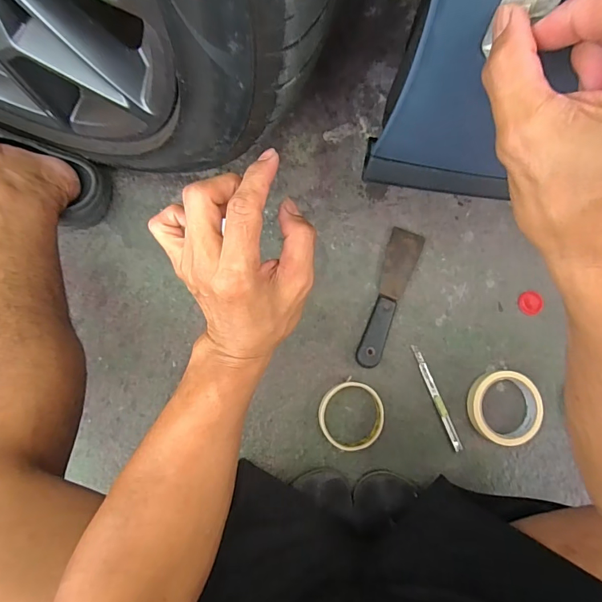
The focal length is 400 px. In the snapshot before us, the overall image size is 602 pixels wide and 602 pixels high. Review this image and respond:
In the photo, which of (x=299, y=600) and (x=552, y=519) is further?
(x=552, y=519)

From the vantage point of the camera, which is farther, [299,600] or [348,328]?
[348,328]

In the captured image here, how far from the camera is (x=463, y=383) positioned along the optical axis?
1.793 feet

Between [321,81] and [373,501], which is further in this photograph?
[321,81]

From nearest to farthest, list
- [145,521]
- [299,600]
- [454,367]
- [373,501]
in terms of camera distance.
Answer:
[145,521] → [299,600] → [373,501] → [454,367]

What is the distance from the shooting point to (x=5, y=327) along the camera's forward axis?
35.9 centimetres

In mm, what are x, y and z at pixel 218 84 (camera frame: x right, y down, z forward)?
(-54, -142, 260)

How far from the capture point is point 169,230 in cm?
27.3

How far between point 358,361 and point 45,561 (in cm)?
36.8

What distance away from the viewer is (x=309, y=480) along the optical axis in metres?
0.49

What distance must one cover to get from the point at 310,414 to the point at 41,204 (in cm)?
40.3

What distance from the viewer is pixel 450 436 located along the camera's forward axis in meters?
0.53

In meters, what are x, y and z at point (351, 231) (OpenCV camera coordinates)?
(0.071, -0.098, 0.558)

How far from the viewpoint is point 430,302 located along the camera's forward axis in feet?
1.82

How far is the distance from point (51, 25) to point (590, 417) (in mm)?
462

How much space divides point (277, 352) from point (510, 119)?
0.40 meters

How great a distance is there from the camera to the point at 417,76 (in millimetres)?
239

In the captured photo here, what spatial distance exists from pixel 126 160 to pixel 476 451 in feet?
1.89

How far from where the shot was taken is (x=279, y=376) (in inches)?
20.61

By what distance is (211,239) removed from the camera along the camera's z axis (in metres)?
0.24

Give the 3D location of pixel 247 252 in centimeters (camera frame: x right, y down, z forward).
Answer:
(-3.1, -2.9, 23.4)

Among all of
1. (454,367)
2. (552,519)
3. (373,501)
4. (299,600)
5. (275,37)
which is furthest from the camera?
(454,367)

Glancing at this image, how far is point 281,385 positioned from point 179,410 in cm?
25.5
